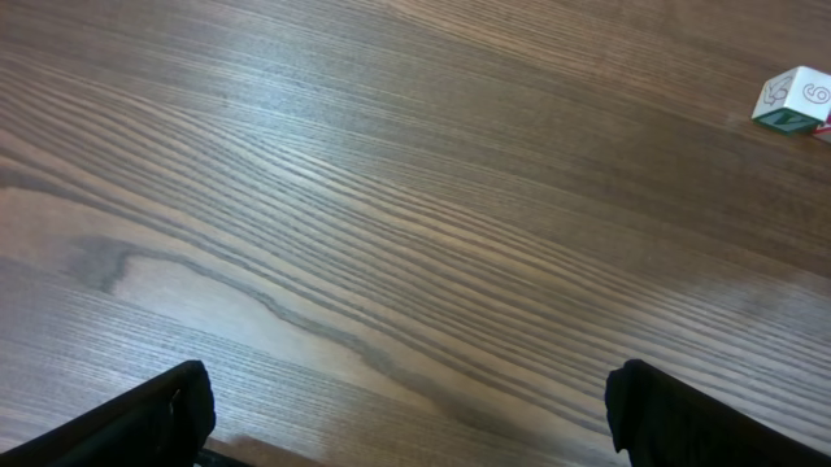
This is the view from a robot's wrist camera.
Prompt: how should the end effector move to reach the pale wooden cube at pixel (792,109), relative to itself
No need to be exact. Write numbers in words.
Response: right by twenty-five centimetres, up by two centimetres, forward by twenty-two centimetres

